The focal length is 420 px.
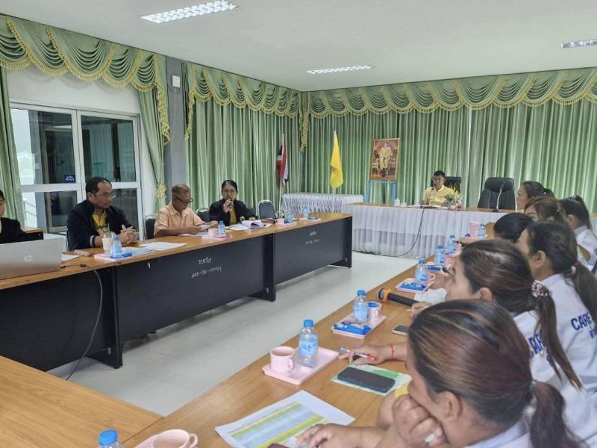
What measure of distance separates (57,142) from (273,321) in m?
3.32

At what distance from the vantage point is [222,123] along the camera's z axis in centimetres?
672

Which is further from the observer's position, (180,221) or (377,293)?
(180,221)

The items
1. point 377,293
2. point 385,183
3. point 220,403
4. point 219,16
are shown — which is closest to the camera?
point 220,403

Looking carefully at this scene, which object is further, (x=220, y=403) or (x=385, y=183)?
(x=385, y=183)

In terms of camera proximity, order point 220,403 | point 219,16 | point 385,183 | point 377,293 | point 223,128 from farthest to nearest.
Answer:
1. point 385,183
2. point 223,128
3. point 219,16
4. point 377,293
5. point 220,403

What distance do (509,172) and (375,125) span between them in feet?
8.21

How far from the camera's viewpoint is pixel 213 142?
6.61 m

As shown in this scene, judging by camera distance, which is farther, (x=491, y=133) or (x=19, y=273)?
(x=491, y=133)

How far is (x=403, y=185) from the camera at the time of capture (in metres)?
7.75

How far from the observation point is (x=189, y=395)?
2471 millimetres

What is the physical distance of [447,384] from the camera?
2.42 feet

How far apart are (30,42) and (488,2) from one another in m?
4.37

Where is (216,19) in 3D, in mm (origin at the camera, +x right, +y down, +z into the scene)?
(-800, -2006, 4176)

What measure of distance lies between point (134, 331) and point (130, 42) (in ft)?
11.9

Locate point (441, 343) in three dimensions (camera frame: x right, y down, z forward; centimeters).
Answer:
(26, 22, 76)

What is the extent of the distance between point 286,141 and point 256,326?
17.6 ft

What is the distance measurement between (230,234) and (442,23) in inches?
118

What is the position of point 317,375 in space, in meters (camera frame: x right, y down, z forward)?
(0.06, 0.49, 1.38)

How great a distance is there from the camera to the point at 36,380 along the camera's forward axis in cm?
132

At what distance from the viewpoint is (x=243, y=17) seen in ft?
13.5

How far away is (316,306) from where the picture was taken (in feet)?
13.0

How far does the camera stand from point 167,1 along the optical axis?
372cm
